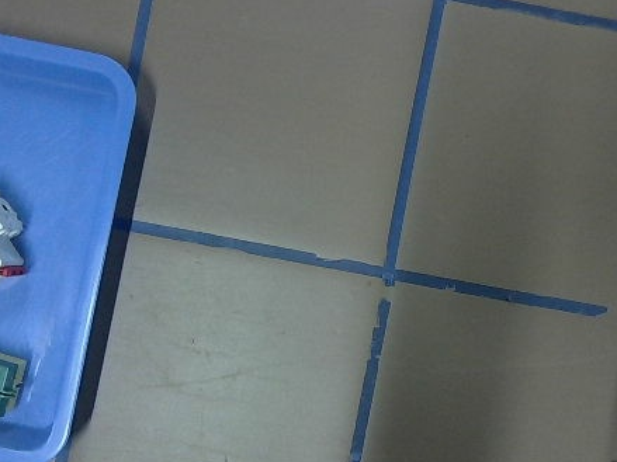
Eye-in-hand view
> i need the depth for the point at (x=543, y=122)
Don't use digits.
Five hundred thirty-seven millimetres.
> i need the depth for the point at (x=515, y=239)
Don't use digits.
Five hundred thirty-seven millimetres.
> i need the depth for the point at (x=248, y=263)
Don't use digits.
Five hundred fifty millimetres.
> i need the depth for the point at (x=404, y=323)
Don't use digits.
Five hundred forty-one millimetres.
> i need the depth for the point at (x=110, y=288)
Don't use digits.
Five hundred fifty-six millimetres.
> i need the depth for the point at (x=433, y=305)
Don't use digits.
Five hundred forty millimetres.
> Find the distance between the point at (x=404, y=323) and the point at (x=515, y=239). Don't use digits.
One hundred seventeen millimetres.
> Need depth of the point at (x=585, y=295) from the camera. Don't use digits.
Five hundred thirty-two millimetres.
